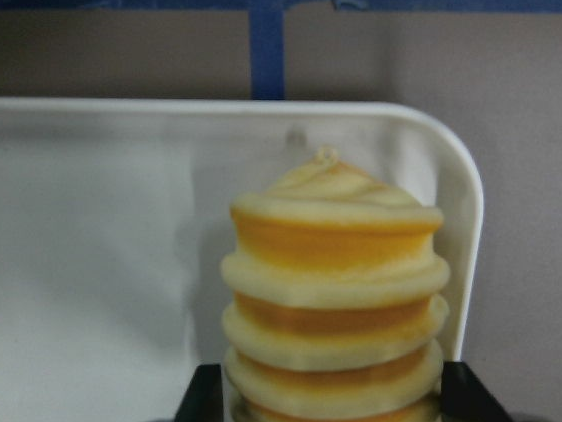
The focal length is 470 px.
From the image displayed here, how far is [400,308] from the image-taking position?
117mm

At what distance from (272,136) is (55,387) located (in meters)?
0.120

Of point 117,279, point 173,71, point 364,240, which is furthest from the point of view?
point 117,279

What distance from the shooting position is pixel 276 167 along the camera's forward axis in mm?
142

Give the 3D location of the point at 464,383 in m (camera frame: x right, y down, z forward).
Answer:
(0.053, 0.050, 0.132)

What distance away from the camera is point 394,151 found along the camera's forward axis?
0.459 ft

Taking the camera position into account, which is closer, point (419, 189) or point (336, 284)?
point (336, 284)

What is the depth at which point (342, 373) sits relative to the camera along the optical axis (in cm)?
11.9

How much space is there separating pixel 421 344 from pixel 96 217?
0.104m

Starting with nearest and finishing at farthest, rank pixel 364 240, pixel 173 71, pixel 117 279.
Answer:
1. pixel 364 240
2. pixel 173 71
3. pixel 117 279

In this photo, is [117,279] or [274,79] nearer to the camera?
[274,79]

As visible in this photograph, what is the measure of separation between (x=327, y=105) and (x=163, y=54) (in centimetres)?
4.9

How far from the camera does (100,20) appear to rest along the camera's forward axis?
0.427 feet

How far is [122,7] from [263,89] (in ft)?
0.144

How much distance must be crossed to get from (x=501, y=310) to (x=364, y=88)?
92 mm

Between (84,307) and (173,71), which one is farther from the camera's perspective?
(84,307)

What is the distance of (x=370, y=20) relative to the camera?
13.0cm

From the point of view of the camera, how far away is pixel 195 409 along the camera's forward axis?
0.123 m

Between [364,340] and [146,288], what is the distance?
0.077m

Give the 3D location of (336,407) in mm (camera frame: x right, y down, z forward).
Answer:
(14, 50, 119)

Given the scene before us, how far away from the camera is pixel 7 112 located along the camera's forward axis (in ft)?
0.448

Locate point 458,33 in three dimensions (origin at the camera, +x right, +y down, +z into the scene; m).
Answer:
(0.051, -0.051, 0.130)

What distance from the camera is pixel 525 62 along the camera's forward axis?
0.436 ft
